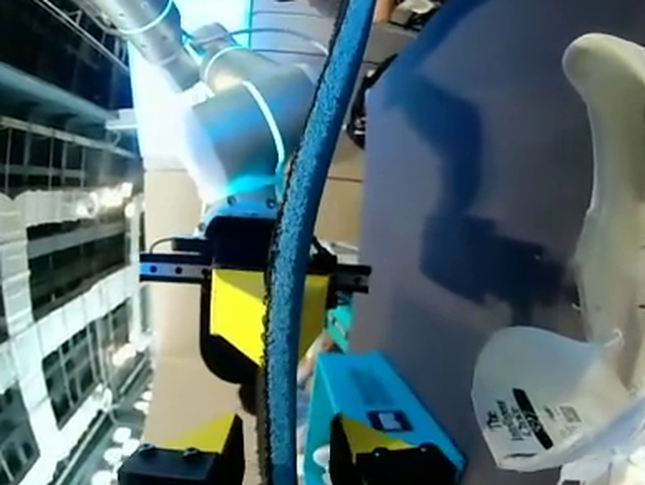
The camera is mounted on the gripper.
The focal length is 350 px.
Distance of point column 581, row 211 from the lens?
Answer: 23.5 centimetres
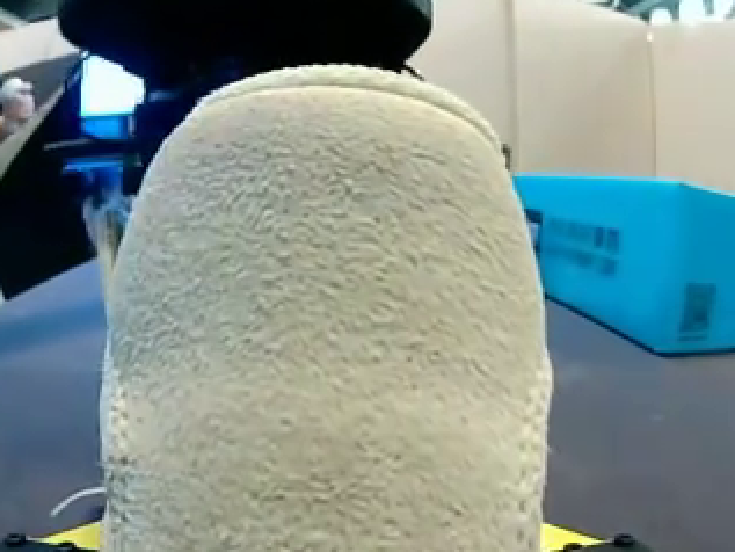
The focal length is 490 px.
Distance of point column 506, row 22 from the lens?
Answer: 189.2 centimetres
